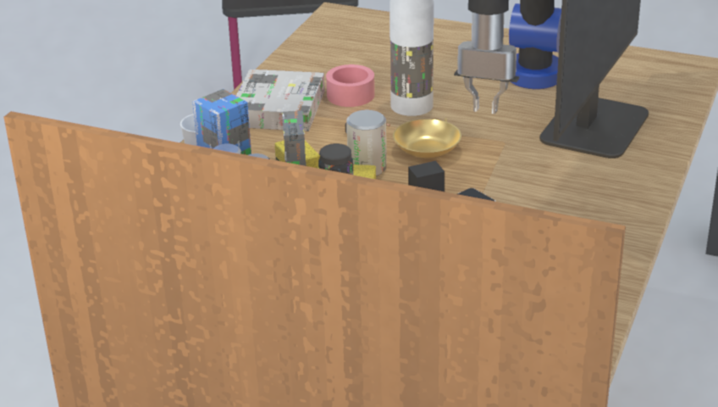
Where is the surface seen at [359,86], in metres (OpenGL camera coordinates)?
(0.001, 0.243, -2.701)

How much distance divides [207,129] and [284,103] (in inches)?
12.99

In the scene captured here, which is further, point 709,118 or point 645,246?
point 709,118

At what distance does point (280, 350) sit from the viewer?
209.4 centimetres

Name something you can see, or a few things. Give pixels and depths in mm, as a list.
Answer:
- can (367, 139): 2430 mm

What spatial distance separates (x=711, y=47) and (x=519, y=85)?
235.7 cm

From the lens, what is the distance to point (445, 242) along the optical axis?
6.101ft

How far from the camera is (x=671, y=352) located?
337.3cm

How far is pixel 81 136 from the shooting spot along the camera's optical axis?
202.2 centimetres

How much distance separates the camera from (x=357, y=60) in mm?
2908

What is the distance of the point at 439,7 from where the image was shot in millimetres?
5262

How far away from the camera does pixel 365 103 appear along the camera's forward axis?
2.731 metres

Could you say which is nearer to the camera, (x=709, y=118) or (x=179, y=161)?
(x=179, y=161)

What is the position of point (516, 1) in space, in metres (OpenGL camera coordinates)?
(0.637, 0.818, -5.294)

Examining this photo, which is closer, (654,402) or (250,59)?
(654,402)

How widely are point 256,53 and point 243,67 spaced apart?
120mm

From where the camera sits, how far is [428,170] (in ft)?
7.820

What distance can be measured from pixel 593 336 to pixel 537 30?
40.35 inches
